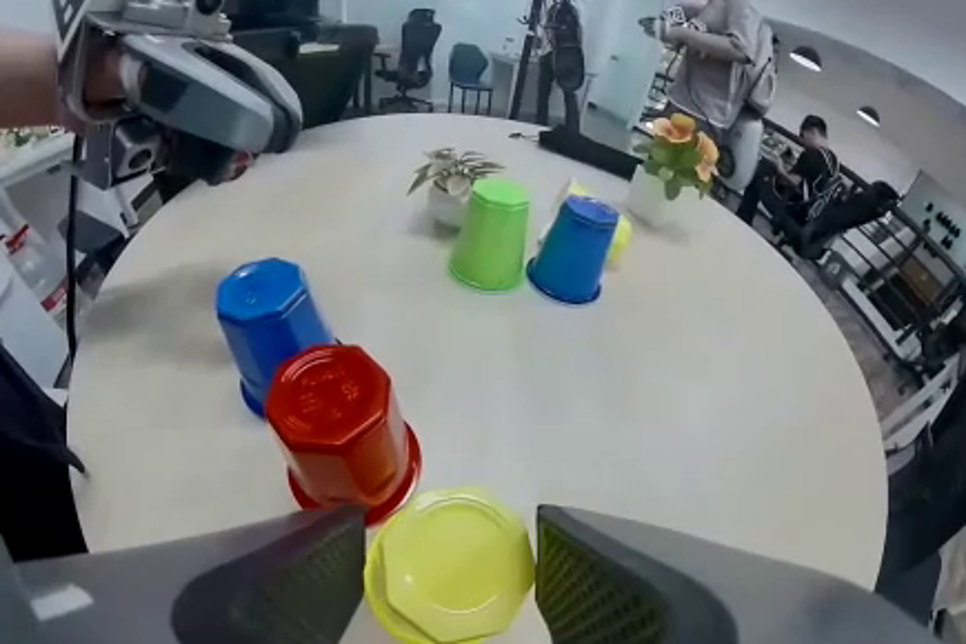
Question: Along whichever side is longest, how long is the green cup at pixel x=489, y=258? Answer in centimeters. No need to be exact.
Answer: 9

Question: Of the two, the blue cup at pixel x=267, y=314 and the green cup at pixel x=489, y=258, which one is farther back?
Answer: green cup

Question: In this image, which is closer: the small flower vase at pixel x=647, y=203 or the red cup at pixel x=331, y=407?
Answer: red cup

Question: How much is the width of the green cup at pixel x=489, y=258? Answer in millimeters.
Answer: 52

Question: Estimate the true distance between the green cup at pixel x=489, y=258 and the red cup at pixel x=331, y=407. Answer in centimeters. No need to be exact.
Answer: 19

